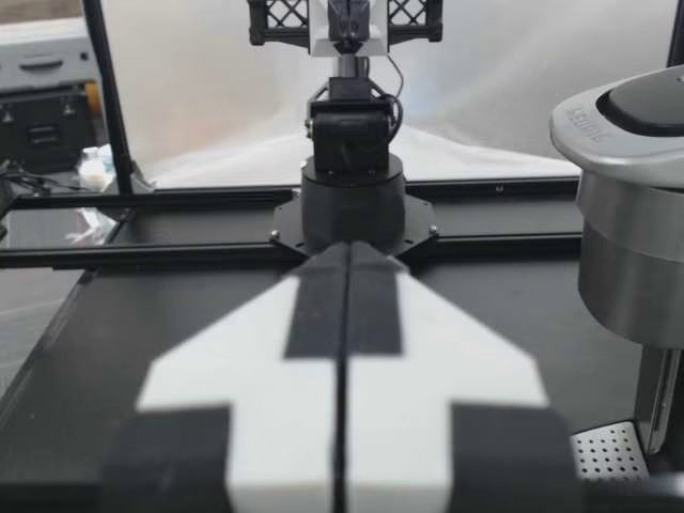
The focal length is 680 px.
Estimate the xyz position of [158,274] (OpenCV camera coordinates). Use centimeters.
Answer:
(-21.2, 0.9, 79.9)

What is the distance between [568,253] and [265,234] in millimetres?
378

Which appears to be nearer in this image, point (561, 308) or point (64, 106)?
point (561, 308)

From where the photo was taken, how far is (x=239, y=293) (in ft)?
2.469

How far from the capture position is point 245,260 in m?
0.821

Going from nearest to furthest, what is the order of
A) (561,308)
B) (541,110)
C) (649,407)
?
(649,407) → (561,308) → (541,110)

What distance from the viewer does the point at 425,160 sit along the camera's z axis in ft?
3.412

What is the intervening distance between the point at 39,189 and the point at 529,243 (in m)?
0.716

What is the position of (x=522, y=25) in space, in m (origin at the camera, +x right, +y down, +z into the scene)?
(0.249, -0.328, 0.925)

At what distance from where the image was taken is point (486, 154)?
3.410 ft

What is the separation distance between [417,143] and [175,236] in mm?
401

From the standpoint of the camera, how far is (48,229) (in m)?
0.928

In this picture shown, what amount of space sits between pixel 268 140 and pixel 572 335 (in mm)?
582

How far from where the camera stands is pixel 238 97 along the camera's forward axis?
101.4cm

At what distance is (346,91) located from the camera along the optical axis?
71.3 cm

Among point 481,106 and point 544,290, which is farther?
point 481,106

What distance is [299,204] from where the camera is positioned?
89.4cm

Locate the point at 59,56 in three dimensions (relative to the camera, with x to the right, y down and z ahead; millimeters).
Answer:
(-1099, -827, 2670)

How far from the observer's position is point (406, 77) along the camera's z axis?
3.373 ft

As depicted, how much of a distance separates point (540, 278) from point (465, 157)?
0.334 metres

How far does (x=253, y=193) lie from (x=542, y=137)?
433 mm

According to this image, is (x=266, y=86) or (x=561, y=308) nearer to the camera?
(x=561, y=308)

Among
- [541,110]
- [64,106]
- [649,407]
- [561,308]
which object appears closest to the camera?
[649,407]
